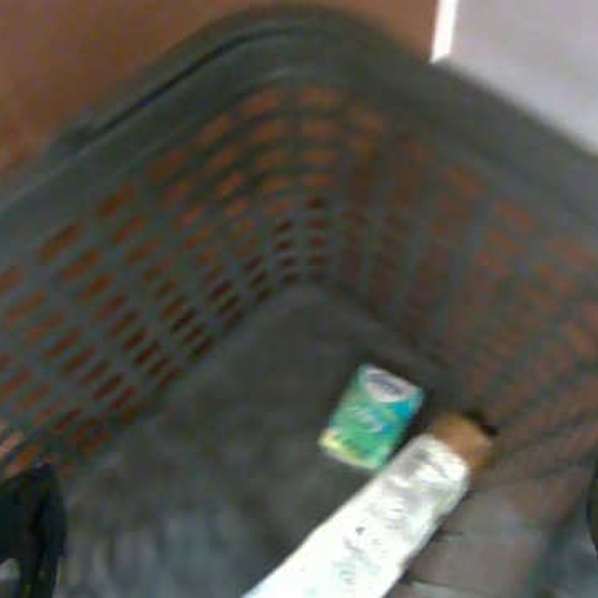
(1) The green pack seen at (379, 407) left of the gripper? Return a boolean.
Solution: false
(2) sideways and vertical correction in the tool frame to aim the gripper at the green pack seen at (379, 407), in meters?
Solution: 0.04 m right; 0.18 m down
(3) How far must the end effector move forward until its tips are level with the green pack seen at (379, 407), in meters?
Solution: 0.26 m
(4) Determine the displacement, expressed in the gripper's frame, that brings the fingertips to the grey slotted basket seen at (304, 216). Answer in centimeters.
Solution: 2 cm left; 5 cm down; 33 cm forward
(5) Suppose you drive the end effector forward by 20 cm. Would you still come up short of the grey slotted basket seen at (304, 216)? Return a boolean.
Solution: true
